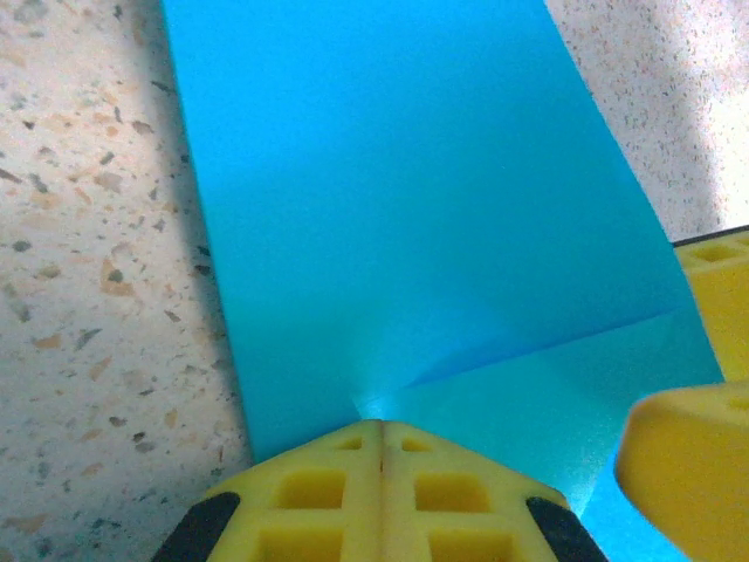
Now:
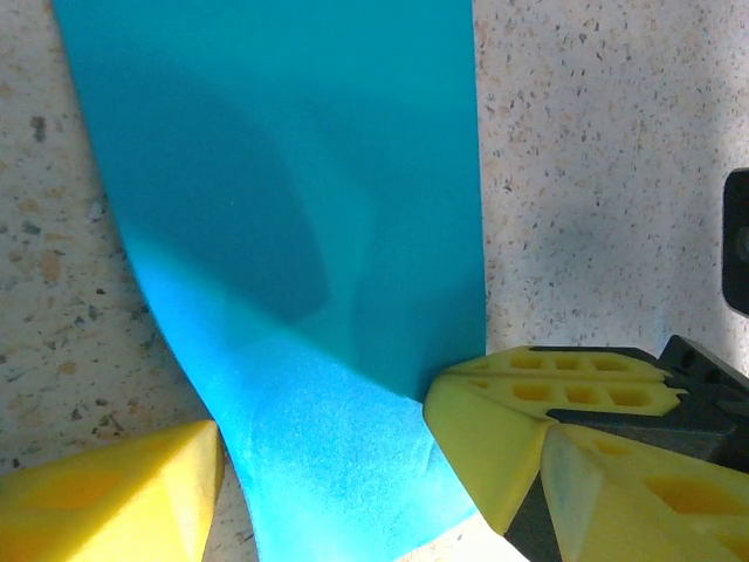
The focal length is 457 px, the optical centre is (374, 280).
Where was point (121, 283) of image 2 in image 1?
moved
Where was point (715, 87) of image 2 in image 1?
[679, 82]
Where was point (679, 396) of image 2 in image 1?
out of view
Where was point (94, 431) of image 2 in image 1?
moved
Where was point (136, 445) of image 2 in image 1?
on the gripper
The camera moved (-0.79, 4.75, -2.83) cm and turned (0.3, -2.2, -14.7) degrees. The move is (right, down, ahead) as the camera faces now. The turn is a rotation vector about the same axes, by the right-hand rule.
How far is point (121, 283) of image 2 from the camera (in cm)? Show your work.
Same point in image 1: it moved, so can't triangulate
Depth ≈ 9.1 cm
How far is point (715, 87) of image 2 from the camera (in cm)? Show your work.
Same point in image 1: (679, 82)
Lens distortion: small
With the camera's turn undone = (679, 82) rotated by (-0.3, 2.2, 14.7) degrees = (746, 167)
Shift in y = 167 - 87 = 80 px
Pixels from centre = 167 - 280 = -113 px
Depth = (focal length × move down - pixels from centre × move ahead) / shift = (457 × 4.75 - (-113) × (-2.83)) / 80 = (2170.75 - 319.79) / 80 = 1850.96 / 80 = 23.1 cm
